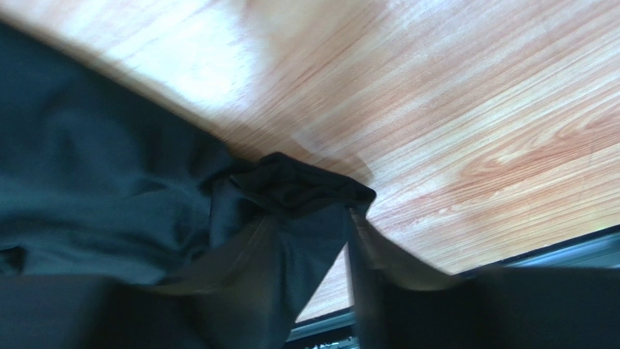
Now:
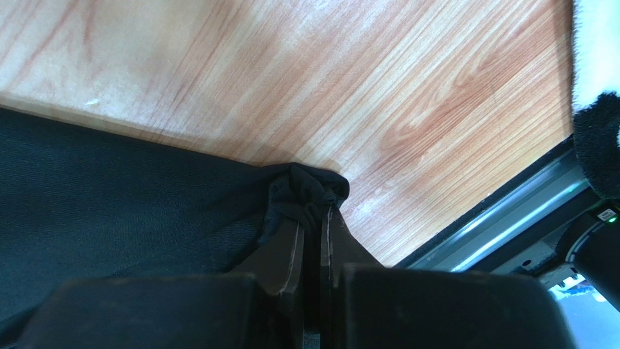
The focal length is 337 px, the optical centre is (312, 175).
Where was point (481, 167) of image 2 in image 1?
[548, 218]
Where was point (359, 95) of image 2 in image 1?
[462, 120]
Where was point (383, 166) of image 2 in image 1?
[456, 190]
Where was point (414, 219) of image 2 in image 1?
[464, 247]
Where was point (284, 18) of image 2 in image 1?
[424, 33]
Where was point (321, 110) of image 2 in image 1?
[422, 124]
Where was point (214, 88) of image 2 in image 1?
[336, 78]
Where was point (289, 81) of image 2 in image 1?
[404, 90]
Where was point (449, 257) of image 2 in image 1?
hidden
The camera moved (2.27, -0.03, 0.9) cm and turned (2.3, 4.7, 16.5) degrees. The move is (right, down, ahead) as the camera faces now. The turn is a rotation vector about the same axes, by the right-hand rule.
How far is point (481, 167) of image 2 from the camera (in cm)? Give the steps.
Same point in image 1: (548, 218)
Lens distortion: small
Without the rotation = (548, 218) rotated by (-2.3, -4.7, -16.5) degrees = (514, 167)
Disparity in x = 514 - 481 = 33 px
Pixels from centre = 514 - 312 = 202 px
Depth = (focal length * move right - pixels from centre * move ahead) / disparity = (337 * 2.27 - 202 * 0.9) / 33 = (764.99 - 181.8) / 33 = 583.19 / 33 = 17.7 cm
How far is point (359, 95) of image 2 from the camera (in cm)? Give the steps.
Same point in image 1: (462, 120)
Lens distortion: small
Without the rotation = (462, 120) rotated by (-2.3, -4.7, -16.5) degrees = (411, 100)
Disparity in x = 411 - 359 = 52 px
Pixels from centre = 411 - 312 = 99 px
Depth = (focal length * move right - pixels from centre * move ahead) / disparity = (337 * 2.27 - 99 * 0.9) / 52 = (764.99 - 89.1) / 52 = 675.89 / 52 = 13.0 cm
